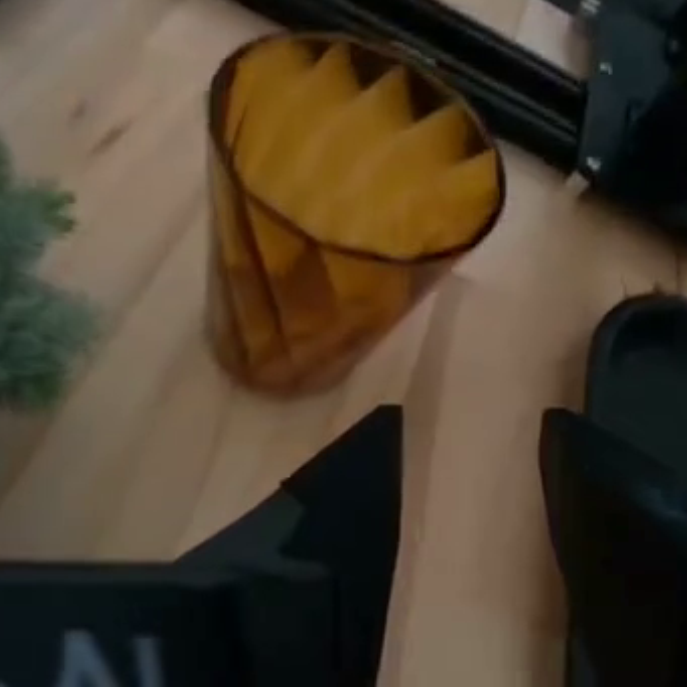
(1) Gripper vs the cup at column 349, row 202 in the camera picture: move up or move down to point straight at it?
Solution: up
(2) How far to go forward till I'm level with the cup at column 349, row 202? Answer in centimetres. Leave out the unit.
Solution: 13
(3) Based on this wrist cam shot, is the cup at column 349, row 202 left of where the TCP is now?
Solution: yes
